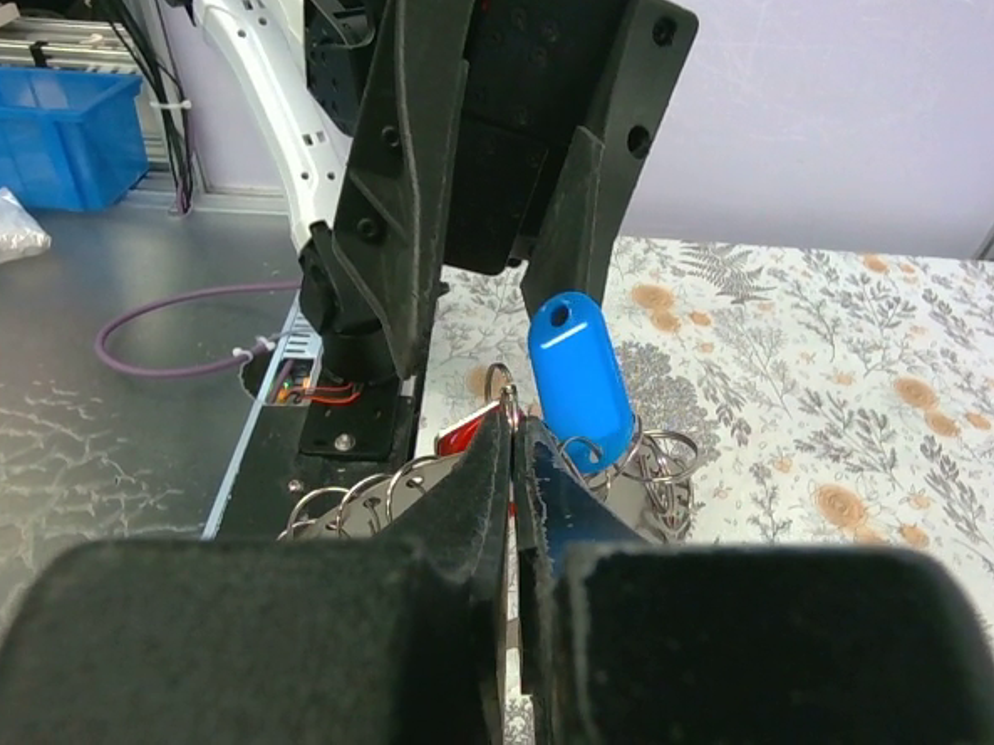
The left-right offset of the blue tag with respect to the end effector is 14 mm to the right.
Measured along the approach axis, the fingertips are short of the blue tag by 16 mm.
